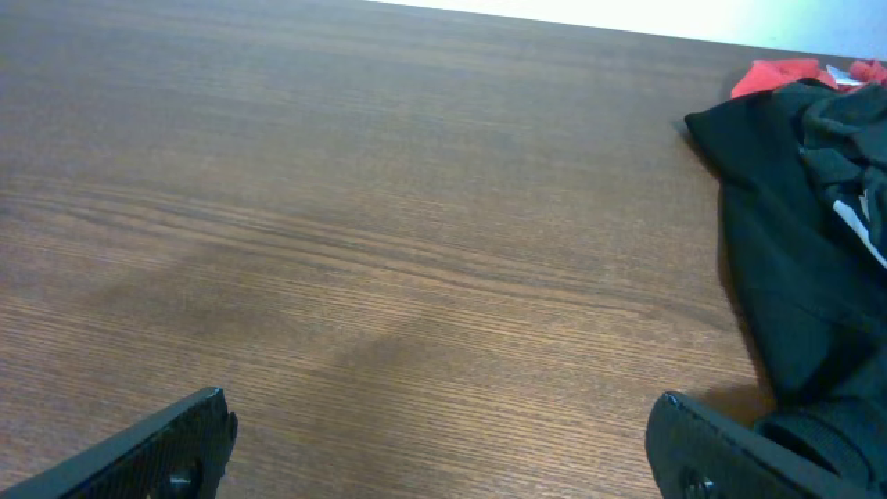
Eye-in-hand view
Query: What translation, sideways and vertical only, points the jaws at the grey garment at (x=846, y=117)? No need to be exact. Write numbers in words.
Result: thirty-one centimetres to the right, two centimetres up
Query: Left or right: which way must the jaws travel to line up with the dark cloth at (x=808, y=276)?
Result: right
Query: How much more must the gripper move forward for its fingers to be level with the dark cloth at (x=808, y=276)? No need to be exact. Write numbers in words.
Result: sixteen centimetres
